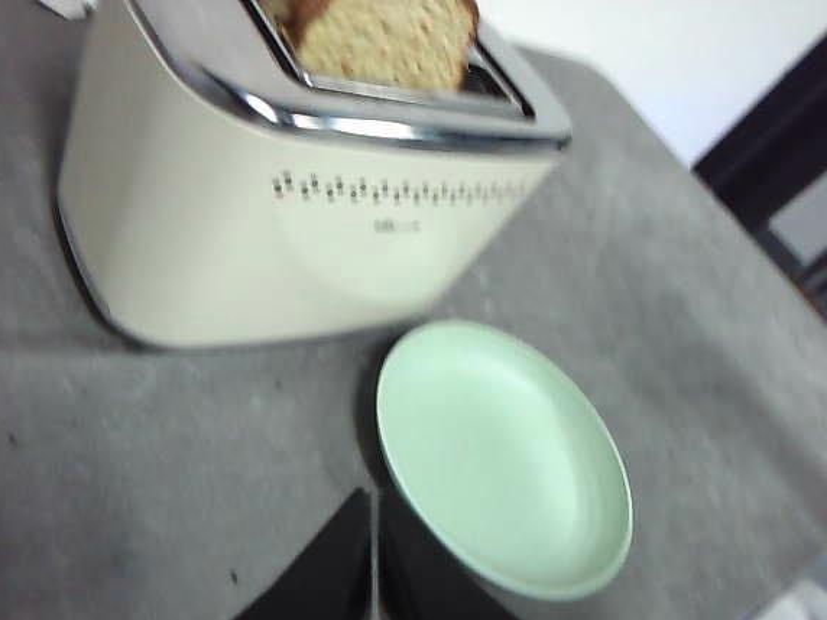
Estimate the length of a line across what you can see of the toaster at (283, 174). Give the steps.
Physical span ≈ 27.9 cm
Edges: (61, 174), (547, 174)
Span in pixels = 547 - 61 = 486 px
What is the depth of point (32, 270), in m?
0.38
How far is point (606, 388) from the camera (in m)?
0.58
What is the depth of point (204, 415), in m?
0.37
